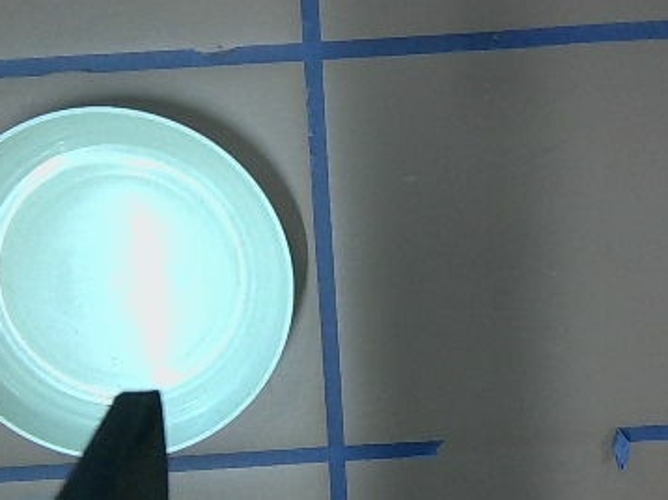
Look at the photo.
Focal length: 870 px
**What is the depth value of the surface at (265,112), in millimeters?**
474 millimeters.

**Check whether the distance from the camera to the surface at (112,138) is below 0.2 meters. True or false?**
False.

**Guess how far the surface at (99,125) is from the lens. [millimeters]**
462 millimeters.

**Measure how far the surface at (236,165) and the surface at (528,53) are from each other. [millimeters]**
169 millimeters.

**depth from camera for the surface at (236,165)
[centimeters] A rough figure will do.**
46 centimeters.

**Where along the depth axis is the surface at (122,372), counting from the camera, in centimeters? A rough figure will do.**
51 centimeters.

